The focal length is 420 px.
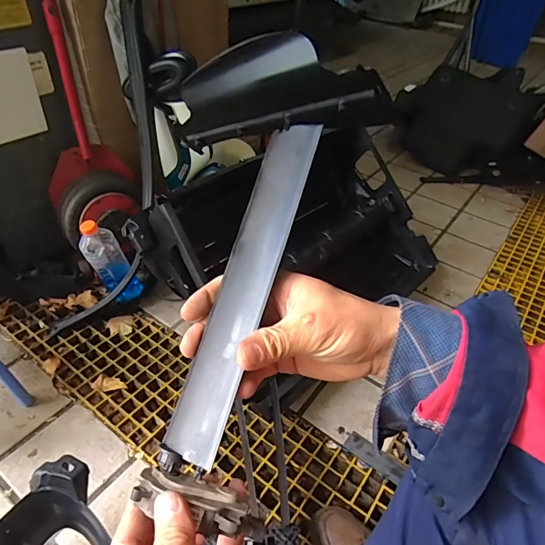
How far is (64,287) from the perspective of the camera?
1.24 m

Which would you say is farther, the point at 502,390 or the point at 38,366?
the point at 38,366

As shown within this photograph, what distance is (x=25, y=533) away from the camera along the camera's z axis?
623 mm

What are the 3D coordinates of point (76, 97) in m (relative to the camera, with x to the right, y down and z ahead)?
(-0.553, -0.492, 1.184)

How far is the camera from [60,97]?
1.16 metres

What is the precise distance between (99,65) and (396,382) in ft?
4.01

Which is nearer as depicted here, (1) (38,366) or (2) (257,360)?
(2) (257,360)

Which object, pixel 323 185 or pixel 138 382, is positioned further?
pixel 323 185

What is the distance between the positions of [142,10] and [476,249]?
1390 millimetres

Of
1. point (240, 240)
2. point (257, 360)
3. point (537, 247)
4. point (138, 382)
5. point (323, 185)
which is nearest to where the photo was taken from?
point (257, 360)

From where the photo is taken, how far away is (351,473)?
0.91 meters

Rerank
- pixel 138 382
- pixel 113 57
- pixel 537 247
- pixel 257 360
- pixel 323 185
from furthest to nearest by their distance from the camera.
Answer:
pixel 537 247 > pixel 323 185 > pixel 113 57 > pixel 138 382 > pixel 257 360

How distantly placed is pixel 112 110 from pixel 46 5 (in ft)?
0.94

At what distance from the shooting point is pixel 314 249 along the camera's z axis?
1.14 metres

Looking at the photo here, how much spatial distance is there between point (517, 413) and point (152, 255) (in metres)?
0.75

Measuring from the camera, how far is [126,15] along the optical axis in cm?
109.8

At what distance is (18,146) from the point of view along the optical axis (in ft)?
3.71

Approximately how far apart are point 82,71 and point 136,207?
15.36 inches

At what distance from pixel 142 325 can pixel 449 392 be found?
102.8cm

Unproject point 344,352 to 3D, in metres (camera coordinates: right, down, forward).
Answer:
(0.053, 0.059, 0.305)

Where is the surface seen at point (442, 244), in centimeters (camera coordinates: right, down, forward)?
(65.3, -10.7, 162.8)

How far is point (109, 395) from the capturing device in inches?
39.24

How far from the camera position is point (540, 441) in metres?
0.30
